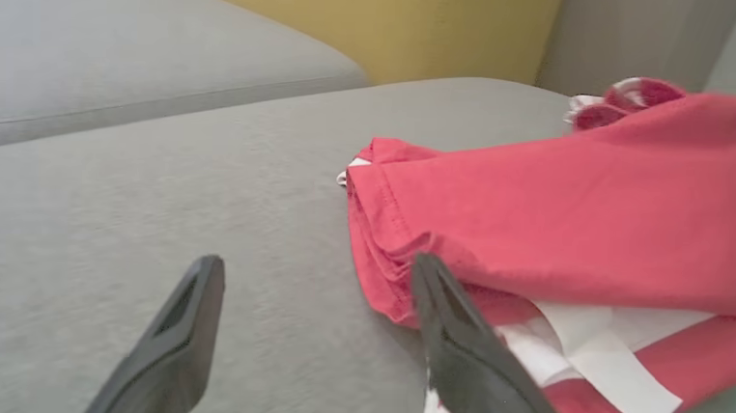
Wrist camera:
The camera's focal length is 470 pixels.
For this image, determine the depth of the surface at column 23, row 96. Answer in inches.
17.5 in
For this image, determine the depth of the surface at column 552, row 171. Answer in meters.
0.236 m
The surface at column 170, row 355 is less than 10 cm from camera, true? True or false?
true
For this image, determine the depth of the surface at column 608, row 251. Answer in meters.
0.197 m
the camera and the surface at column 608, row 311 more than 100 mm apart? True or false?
true
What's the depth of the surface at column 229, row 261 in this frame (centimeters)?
20.3 cm
